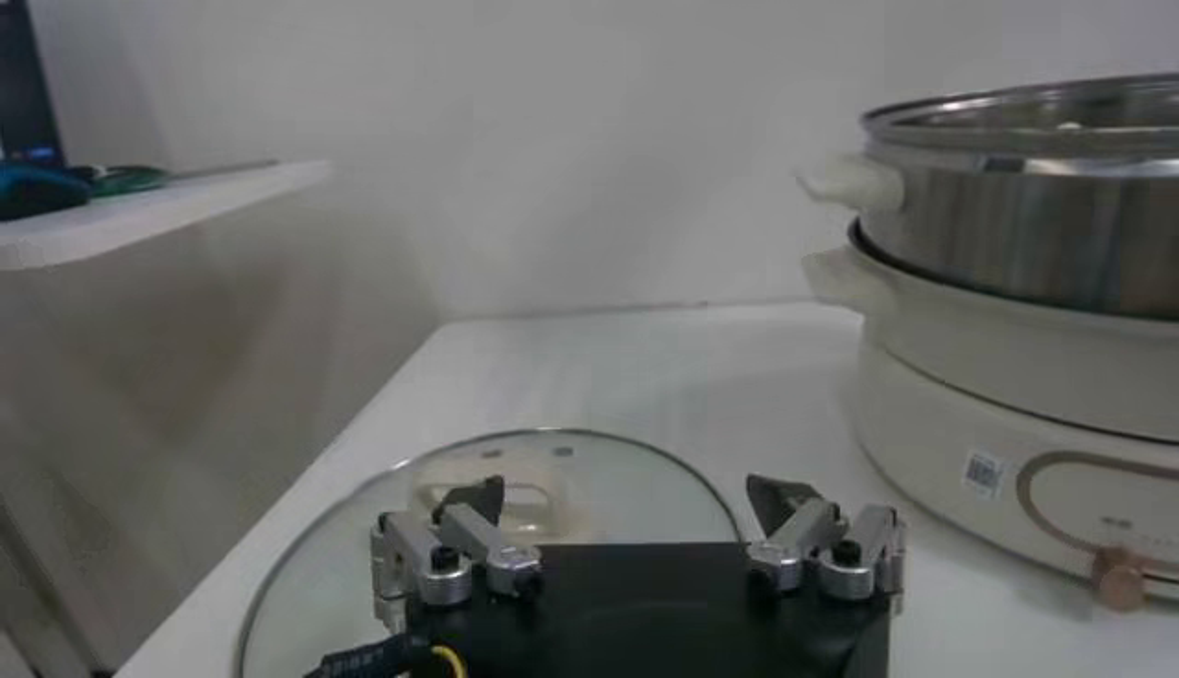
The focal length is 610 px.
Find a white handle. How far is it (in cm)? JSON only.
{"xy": [853, 183], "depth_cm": 32.5}
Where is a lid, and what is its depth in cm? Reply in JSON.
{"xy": [599, 489], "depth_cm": 41.0}
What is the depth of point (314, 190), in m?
0.710
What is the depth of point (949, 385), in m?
0.319
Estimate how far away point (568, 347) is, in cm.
64.3
